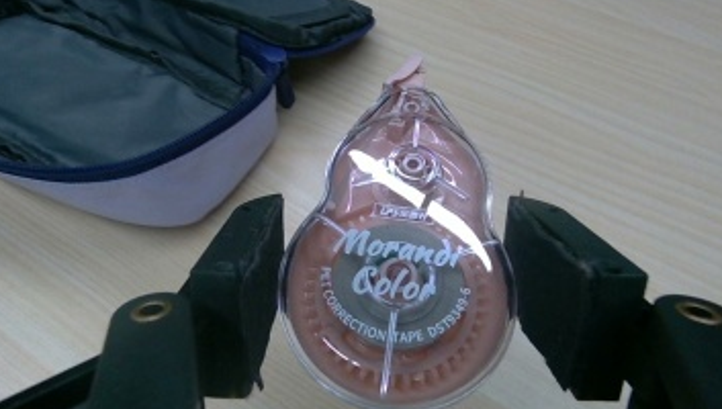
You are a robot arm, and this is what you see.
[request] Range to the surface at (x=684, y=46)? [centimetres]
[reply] ~30.6 cm
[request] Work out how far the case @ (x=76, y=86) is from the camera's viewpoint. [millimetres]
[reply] ~246 mm
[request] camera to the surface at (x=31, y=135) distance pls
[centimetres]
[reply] ~21.7 cm
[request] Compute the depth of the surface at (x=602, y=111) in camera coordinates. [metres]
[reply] ~0.268 m
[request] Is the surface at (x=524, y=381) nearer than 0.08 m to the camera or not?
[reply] No
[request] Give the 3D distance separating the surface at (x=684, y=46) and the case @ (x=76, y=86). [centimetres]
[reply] ~39.1 cm
